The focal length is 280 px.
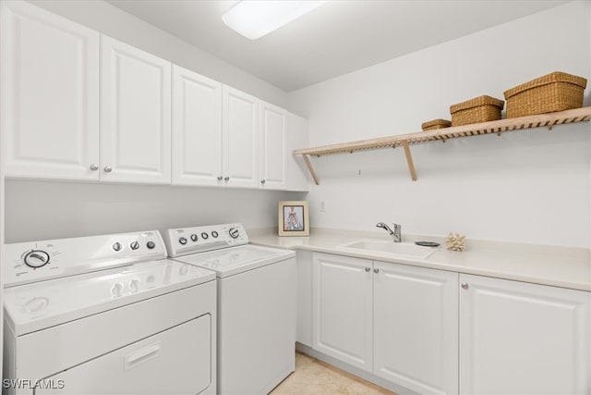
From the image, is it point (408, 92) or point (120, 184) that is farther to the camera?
point (408, 92)

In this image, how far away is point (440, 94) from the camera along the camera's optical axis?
2166 mm

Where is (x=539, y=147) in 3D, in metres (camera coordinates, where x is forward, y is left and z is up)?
(1.77, -1.58, 0.32)

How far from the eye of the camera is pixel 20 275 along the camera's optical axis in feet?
4.00

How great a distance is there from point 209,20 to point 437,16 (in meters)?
1.54

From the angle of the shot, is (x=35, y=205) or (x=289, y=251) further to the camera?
(x=289, y=251)

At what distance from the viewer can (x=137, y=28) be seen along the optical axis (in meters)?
1.86

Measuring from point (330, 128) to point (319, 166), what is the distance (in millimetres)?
401

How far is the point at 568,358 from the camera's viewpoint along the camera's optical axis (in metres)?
1.26

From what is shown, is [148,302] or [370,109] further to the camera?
[370,109]

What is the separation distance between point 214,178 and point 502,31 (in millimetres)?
2258

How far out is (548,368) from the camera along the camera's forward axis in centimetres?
130

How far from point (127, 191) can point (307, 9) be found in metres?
1.54

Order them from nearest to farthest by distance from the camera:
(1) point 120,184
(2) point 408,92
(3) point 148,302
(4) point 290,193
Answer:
(3) point 148,302 → (1) point 120,184 → (2) point 408,92 → (4) point 290,193

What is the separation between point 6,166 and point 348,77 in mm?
2530

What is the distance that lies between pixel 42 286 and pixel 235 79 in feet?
6.81

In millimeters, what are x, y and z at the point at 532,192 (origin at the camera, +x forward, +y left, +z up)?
(1797, -1547, 30)

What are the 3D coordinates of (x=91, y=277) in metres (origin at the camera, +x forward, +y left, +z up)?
(1.35, 1.00, -0.40)

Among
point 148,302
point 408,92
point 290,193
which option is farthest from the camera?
point 290,193

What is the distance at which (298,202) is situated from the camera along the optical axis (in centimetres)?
279

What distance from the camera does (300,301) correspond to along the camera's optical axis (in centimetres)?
221

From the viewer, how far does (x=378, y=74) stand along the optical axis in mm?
2494

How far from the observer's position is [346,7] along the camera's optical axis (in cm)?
176
